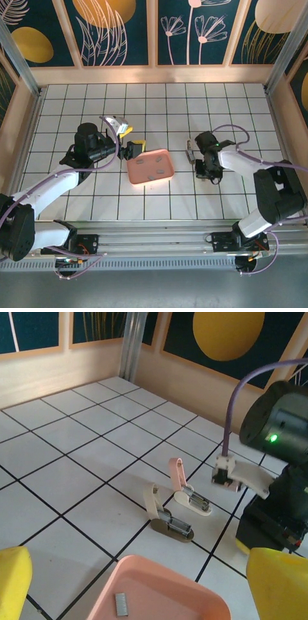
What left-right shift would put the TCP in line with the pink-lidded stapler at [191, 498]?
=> 3.5 inches to the right
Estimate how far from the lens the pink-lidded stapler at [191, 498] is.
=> 16.6 inches
